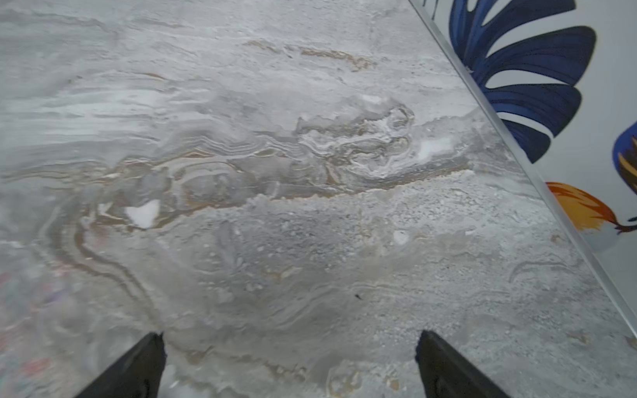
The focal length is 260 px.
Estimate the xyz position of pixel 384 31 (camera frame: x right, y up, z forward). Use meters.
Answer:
(0.071, 0.172, 0.296)

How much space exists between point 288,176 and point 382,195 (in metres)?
0.076

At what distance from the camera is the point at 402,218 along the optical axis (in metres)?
0.210

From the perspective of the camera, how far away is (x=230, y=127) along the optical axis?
0.210 m

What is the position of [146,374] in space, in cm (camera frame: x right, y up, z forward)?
(-5.6, -5.3, 7.9)

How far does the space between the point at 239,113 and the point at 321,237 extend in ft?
0.392

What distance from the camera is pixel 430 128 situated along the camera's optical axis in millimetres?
254

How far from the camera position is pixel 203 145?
0.199 meters

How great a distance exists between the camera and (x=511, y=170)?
256 mm

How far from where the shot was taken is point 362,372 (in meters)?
0.164

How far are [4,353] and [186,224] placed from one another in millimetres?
114

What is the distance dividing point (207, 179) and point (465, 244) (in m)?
0.203

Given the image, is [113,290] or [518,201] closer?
[113,290]

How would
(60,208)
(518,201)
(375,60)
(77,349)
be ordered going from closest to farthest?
(77,349) → (60,208) → (518,201) → (375,60)

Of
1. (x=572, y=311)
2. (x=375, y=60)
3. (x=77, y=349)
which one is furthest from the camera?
(x=375, y=60)

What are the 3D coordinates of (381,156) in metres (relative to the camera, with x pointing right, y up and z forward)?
(0.052, 0.034, 0.229)

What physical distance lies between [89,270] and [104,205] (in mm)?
42

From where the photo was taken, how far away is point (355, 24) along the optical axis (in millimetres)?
290

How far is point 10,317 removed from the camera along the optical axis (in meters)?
0.133

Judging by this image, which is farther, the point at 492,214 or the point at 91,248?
the point at 492,214

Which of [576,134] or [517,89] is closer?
[576,134]

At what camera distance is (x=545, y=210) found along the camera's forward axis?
0.245m

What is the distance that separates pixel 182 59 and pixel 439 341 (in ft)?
0.876
